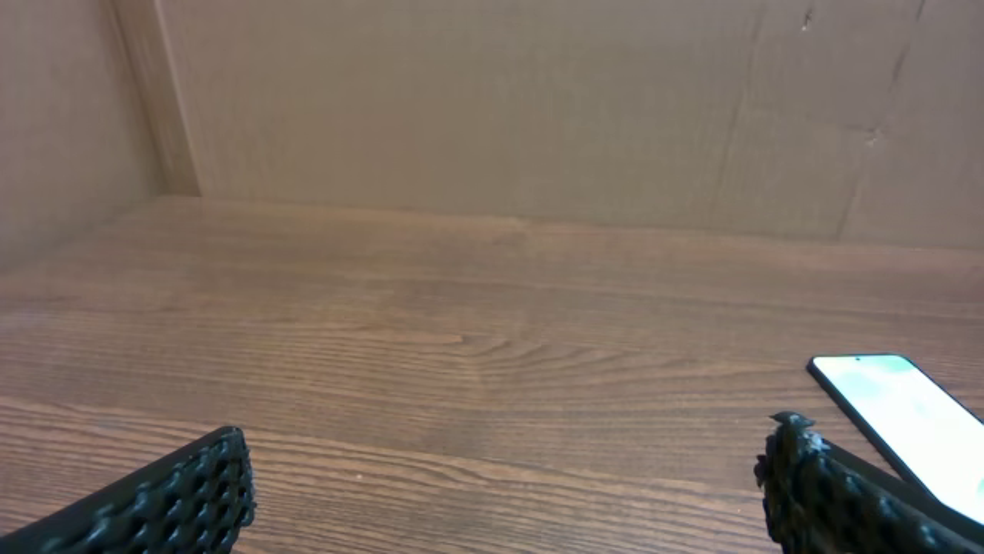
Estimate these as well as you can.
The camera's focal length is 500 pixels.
<question>What's the along-axis gap between the gripper tips and the phone?
a: 253 millimetres b: 169 millimetres</question>
<answer>b</answer>
<question>What's the left-right separation from the fingertips to the phone?
a: right: 275 millimetres b: left: 275 millimetres</question>
<answer>a</answer>
